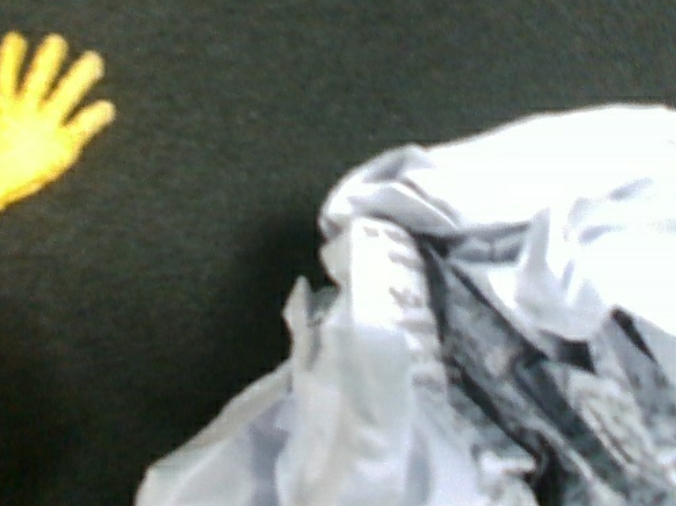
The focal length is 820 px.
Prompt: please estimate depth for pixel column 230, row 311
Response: 134 mm

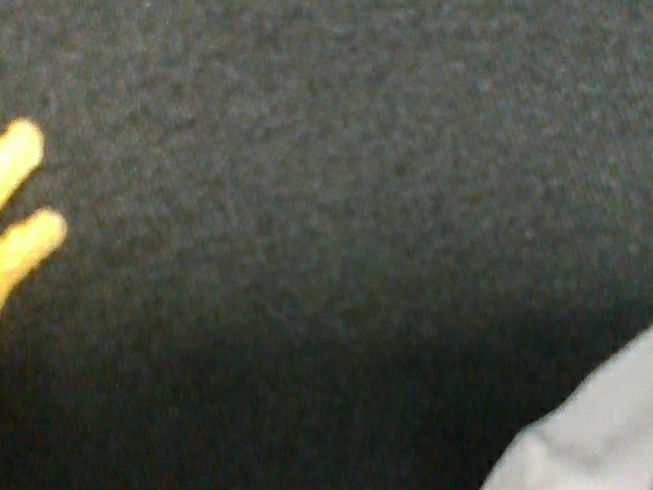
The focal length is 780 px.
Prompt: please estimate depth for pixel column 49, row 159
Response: 72 mm

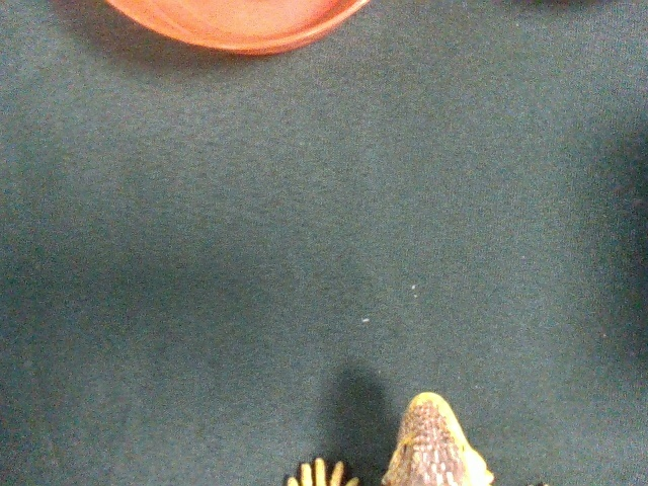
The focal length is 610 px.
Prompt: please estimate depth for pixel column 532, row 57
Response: 227 mm

